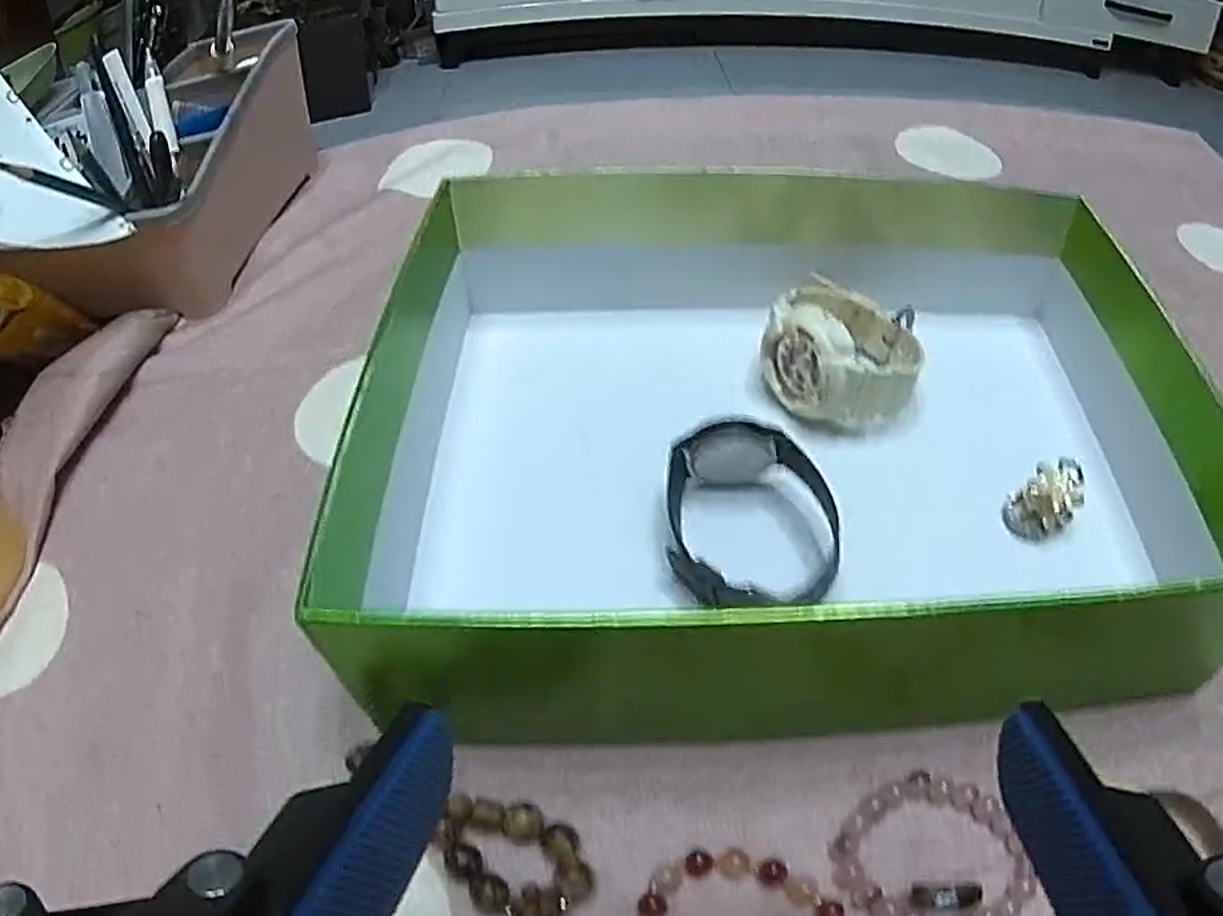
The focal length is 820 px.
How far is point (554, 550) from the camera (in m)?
0.275
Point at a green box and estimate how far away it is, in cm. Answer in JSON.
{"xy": [790, 674], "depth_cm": 20.1}
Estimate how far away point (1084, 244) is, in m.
0.320
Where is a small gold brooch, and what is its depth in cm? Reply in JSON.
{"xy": [1044, 496], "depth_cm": 28.0}
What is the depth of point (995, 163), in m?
0.484
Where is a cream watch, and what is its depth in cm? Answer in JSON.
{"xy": [842, 359], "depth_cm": 29.3}
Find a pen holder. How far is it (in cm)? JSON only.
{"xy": [174, 203], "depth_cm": 32.6}
